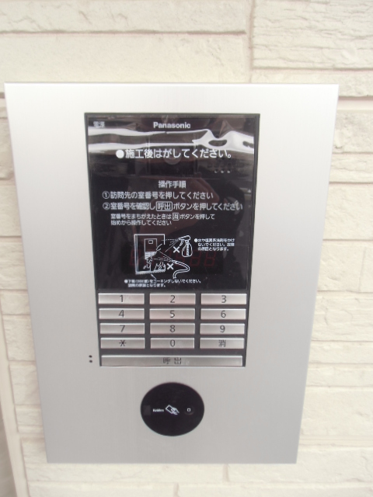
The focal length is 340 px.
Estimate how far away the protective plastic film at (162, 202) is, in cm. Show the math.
Edge pixels: (172, 115), (172, 290)
Physical size ≈ 14.6 cm
Apparent size = 290 − 115 = 175 px
Distance = focal length × physical size / apparent size = 340 × 14.6 / 175 = 28.4 cm
